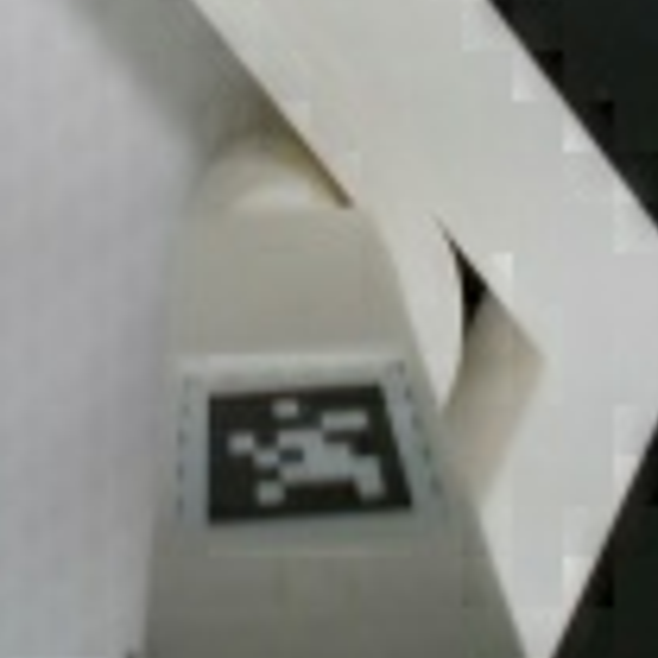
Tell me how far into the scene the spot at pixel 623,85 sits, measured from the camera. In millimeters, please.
It's about 191 millimeters away.
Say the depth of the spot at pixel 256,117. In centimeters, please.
It's 18.0 centimeters away.
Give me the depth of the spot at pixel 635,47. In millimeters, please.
About 191 millimeters.
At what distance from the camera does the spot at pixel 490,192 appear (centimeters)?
Roughly 16.1 centimeters.
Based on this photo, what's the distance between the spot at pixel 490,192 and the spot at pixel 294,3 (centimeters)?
3.6 centimeters
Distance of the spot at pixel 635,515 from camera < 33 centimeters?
Yes.
